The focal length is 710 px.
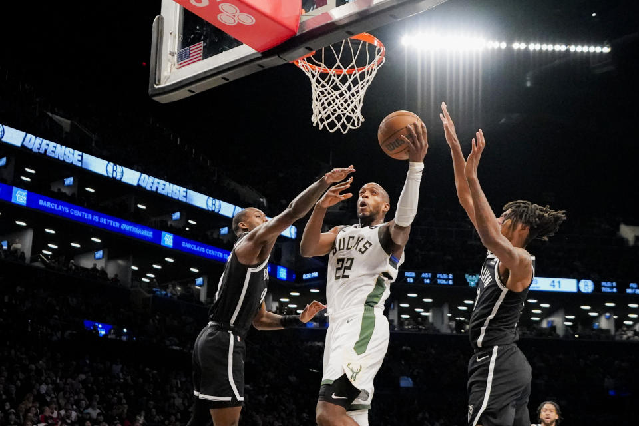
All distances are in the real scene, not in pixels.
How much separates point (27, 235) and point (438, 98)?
1713cm

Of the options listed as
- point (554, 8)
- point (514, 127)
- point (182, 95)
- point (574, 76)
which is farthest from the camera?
point (514, 127)

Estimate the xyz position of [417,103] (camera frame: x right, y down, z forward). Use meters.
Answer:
(3.67, -4.09, 26.70)

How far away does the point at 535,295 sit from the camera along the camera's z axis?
109 feet

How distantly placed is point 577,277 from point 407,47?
16.2m

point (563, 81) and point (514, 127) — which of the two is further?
point (514, 127)

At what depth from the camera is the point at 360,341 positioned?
4.74 meters

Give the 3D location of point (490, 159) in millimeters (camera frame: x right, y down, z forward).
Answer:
(8109, -2535, 33812)

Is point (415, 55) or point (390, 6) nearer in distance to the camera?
point (390, 6)

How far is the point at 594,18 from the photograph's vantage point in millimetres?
22047

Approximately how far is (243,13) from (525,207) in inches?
96.6

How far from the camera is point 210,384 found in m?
5.19

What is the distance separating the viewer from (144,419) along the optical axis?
55.5 ft

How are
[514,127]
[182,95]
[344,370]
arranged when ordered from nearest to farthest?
[344,370] < [182,95] < [514,127]

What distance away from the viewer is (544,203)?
35531mm

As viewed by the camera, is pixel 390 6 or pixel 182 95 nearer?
pixel 390 6

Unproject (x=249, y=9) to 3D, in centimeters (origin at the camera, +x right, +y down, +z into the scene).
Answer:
(-50, -145, 511)

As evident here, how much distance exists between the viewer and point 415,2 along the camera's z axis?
185 inches

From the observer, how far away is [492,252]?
491 centimetres

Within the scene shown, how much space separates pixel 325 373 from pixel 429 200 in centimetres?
3185

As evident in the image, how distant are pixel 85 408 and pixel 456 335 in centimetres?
1945

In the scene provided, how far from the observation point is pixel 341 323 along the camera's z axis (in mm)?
4891

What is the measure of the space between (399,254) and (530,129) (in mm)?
27302
